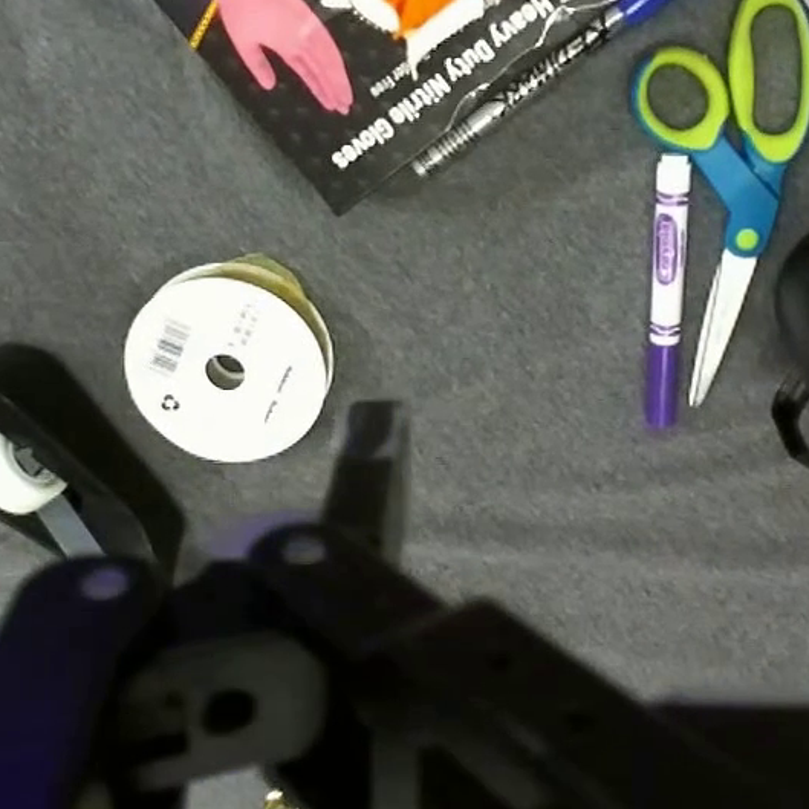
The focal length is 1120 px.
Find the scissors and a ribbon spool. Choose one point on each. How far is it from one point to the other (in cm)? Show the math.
Scissors: pixel (744, 170), depth: about 51.3 cm
Ribbon spool: pixel (227, 349), depth: about 55.0 cm
Offset in the image plane: about 25.9 cm
Depth offset = 55.0 - 51.3 = 3.7 cm
Total distance = sqrt(offset in the image plane^2 + depth offset^2) = sqrt(25.9^2 + 3.7^2) = 26.2 cm
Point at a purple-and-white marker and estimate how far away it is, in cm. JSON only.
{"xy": [675, 165], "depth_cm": 51.4}
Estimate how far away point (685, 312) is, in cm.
55.7
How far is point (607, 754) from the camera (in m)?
0.081
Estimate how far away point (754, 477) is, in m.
0.592
